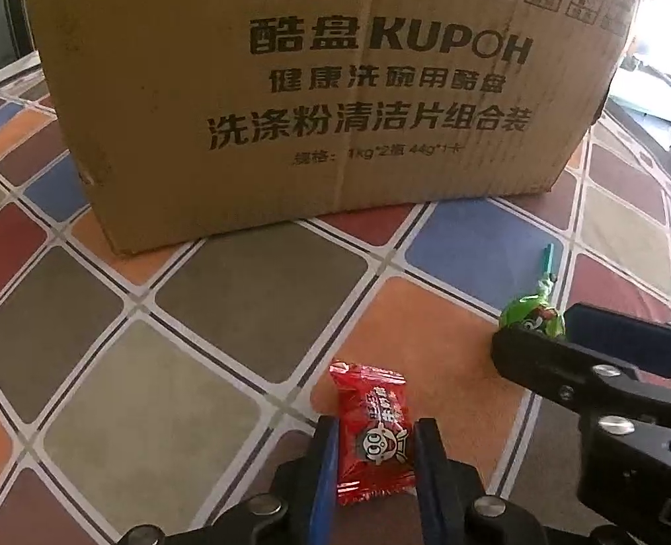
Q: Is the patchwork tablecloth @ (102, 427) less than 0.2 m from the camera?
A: yes
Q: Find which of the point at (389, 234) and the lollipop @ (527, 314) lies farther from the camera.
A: the point at (389, 234)
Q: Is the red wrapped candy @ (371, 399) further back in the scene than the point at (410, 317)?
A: no
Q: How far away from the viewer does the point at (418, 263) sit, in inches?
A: 6.7 in
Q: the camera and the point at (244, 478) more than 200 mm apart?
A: no
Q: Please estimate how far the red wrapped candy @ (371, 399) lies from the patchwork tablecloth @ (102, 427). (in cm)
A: 9.5 cm
